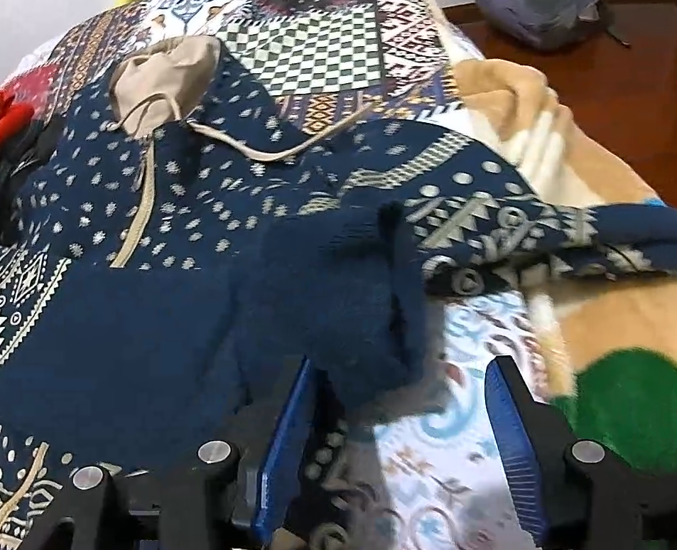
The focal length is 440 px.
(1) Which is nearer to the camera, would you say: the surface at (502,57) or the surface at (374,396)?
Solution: the surface at (374,396)
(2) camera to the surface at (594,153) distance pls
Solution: about 25.9 cm
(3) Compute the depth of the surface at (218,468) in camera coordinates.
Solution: about 7.5 cm
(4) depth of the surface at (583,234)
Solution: about 14.8 cm
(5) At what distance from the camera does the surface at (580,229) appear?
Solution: about 14.8 cm
